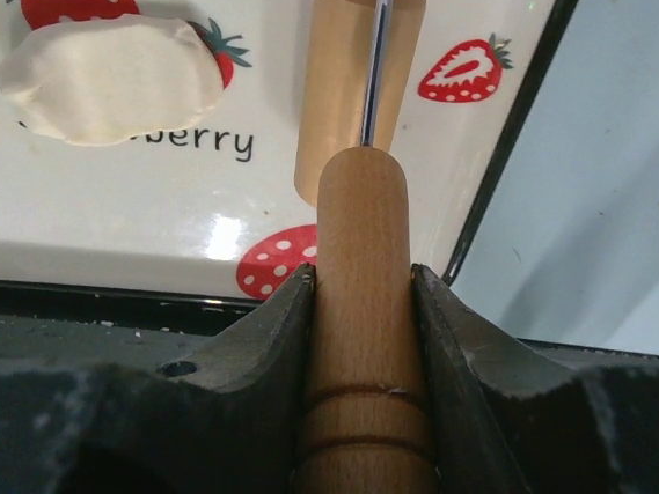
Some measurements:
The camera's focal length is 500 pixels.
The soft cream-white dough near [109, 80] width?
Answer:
5.7 cm
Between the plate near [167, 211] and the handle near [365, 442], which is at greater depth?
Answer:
the plate
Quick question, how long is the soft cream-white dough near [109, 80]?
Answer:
8.6 cm
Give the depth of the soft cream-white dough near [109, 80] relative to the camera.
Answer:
21.4 cm
